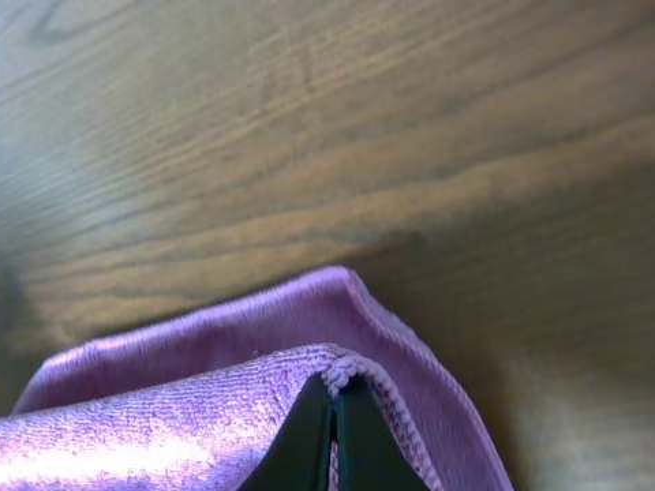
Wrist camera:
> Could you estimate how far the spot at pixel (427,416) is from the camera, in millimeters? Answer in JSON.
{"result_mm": 150}
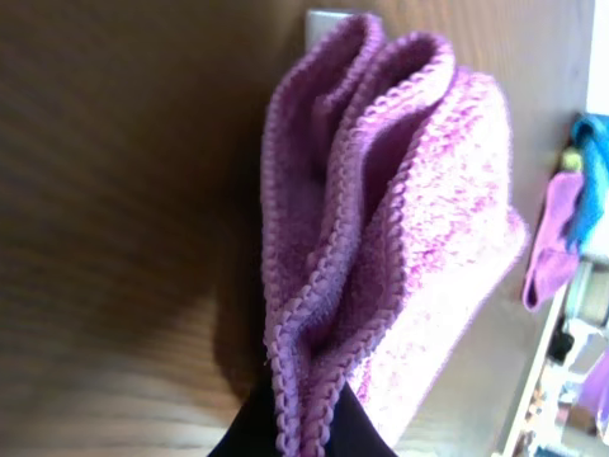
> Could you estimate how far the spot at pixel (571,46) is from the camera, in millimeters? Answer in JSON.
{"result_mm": 415}
